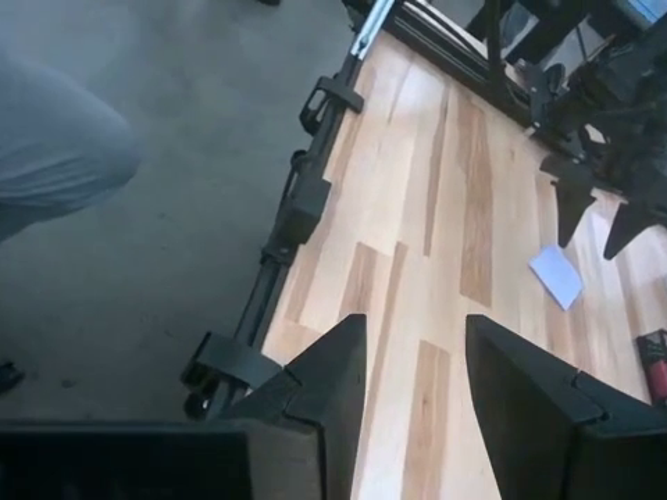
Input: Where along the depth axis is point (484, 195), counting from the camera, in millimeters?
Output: Maybe 600 mm.
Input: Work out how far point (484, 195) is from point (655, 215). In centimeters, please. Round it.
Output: Looks like 20 cm.
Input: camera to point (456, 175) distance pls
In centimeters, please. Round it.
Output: It's about 59 cm away.
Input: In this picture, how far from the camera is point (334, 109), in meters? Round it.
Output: That's 0.54 m.
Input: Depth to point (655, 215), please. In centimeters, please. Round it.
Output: The camera is 49 cm from point (655, 215).
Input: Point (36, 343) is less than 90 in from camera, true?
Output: Yep.
